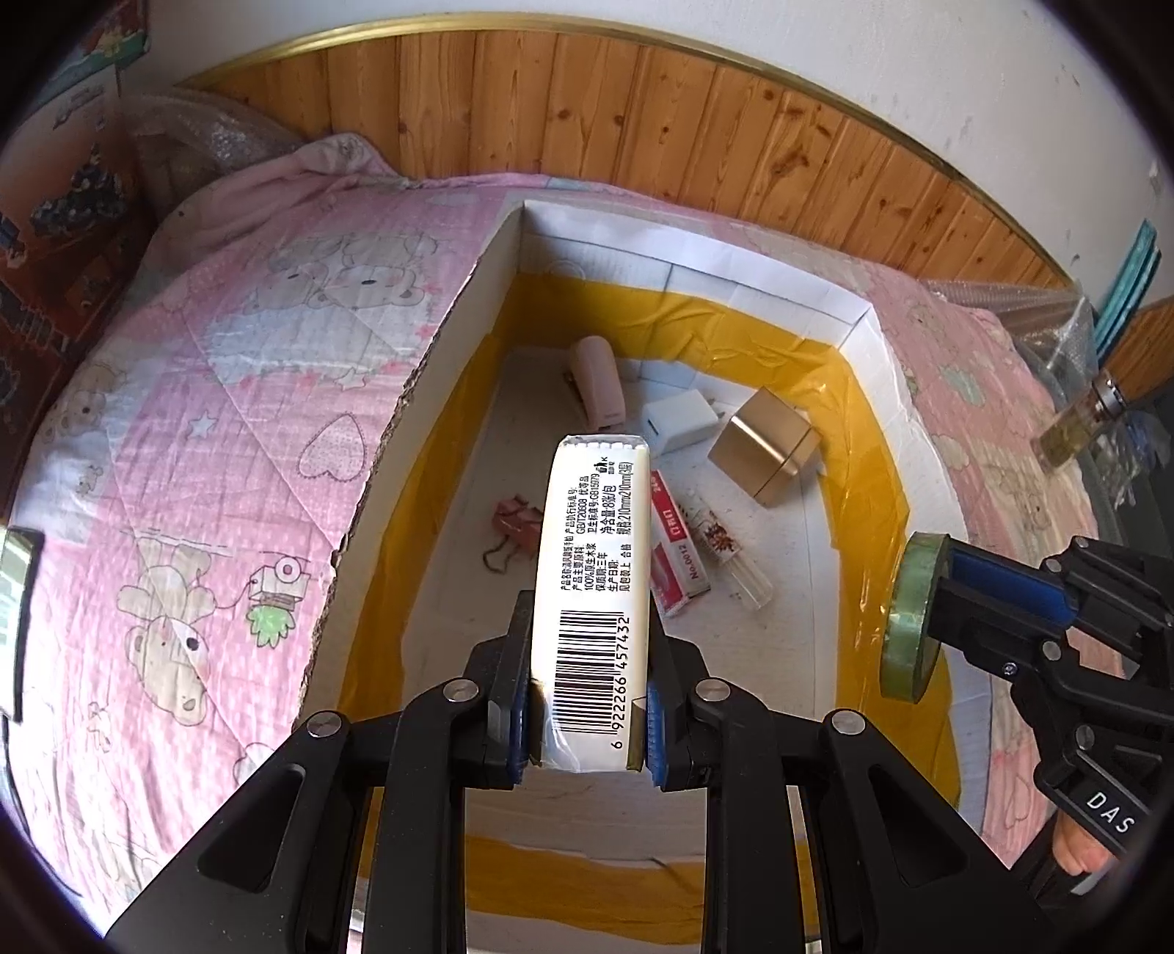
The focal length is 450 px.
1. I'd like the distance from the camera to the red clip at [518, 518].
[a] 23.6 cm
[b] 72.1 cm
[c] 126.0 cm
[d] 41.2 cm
[a] 23.6 cm
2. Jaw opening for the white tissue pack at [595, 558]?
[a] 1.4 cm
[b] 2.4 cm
[b] 2.4 cm
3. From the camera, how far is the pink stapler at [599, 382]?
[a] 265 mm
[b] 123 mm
[a] 265 mm
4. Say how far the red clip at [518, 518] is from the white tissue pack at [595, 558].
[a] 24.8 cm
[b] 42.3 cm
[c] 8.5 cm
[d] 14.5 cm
[d] 14.5 cm
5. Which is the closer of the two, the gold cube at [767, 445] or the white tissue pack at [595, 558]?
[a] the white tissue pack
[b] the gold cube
[a] the white tissue pack
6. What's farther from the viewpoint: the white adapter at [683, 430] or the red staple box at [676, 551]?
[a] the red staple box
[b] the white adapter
[b] the white adapter
